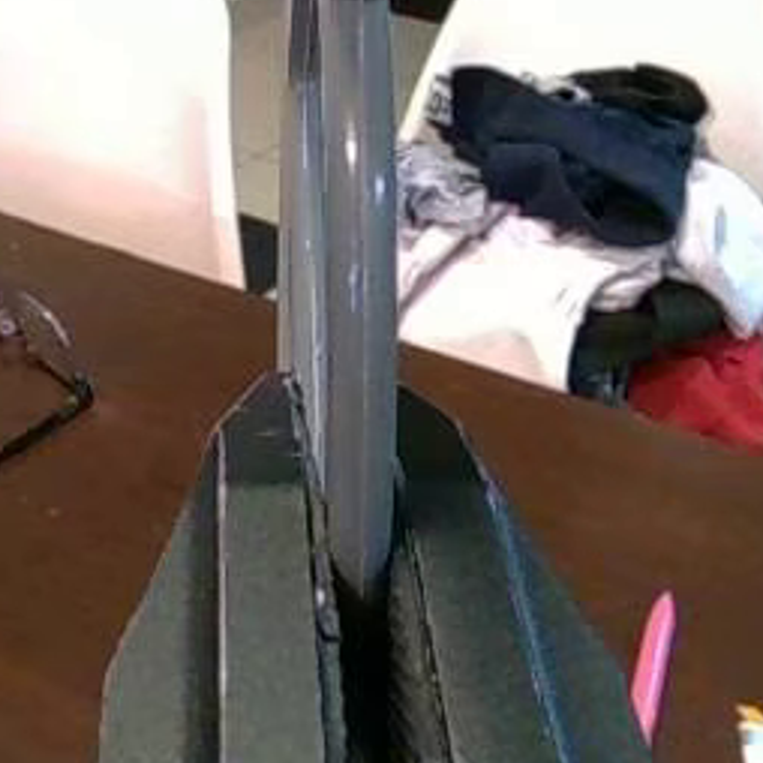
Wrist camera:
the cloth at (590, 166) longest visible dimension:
20.1 centimeters
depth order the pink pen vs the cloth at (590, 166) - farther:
the cloth
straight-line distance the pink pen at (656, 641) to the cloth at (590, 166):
51.7 centimeters
